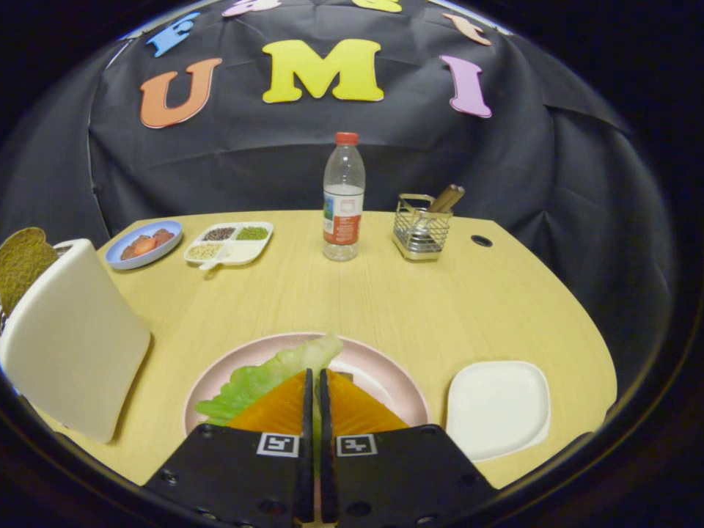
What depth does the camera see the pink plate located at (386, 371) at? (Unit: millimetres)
204 mm
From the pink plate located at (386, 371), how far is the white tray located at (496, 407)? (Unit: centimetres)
15 cm
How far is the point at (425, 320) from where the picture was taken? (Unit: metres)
0.30 m
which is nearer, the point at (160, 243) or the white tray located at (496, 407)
the white tray located at (496, 407)
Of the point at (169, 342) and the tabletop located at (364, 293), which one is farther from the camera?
the tabletop located at (364, 293)
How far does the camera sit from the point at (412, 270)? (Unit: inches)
16 in
